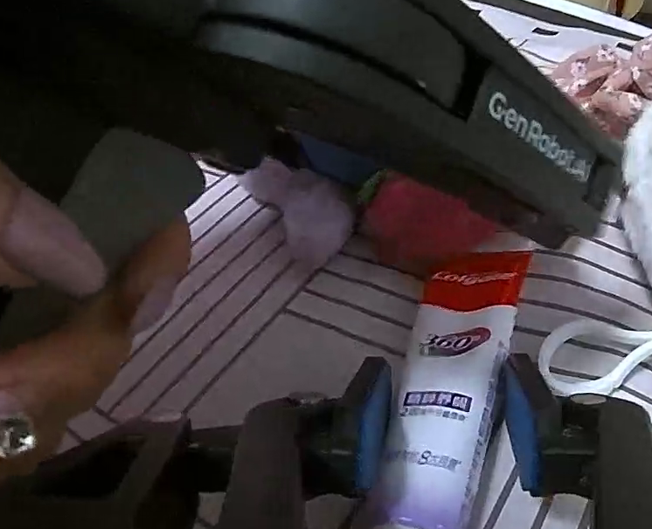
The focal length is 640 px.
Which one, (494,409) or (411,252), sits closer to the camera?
(494,409)

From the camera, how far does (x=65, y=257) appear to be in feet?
0.30

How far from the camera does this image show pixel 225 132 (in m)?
0.11

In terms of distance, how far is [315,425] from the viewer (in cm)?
10.5

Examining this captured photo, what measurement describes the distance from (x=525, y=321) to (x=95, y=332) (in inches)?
4.75

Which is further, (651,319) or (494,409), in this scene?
(651,319)

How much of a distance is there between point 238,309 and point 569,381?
0.336 ft

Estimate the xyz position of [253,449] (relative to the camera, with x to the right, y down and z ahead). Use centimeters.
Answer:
(-1.1, 2.5, 8.8)

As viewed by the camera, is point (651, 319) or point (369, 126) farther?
point (651, 319)

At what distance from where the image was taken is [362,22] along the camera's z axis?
0.08 meters

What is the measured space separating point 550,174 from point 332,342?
100 mm

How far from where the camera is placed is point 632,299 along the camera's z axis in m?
0.18

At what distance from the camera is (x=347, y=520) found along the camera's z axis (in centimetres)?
14.0

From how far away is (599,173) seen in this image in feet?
0.37

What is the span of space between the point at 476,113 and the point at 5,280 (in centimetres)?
7.2

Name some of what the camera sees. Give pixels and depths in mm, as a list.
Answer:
- toothpaste tube (444,391): 147 mm

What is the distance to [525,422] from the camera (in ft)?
0.36

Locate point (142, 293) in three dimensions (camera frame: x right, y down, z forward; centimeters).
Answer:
(-3.5, 0.6, 11.9)
